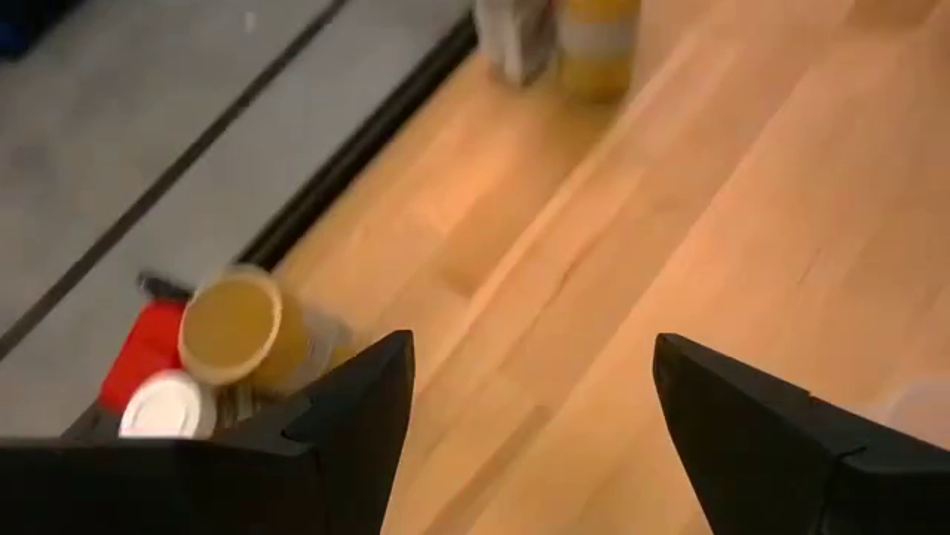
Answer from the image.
Work out how much the end effector should move sideways and vertically to point at the white lid at column 169, row 410.
=> 165 mm to the left, 91 mm down
The white lid at column 169, row 410: still ahead of the fingertips after they advance 200 mm in the direction they face?
=> no
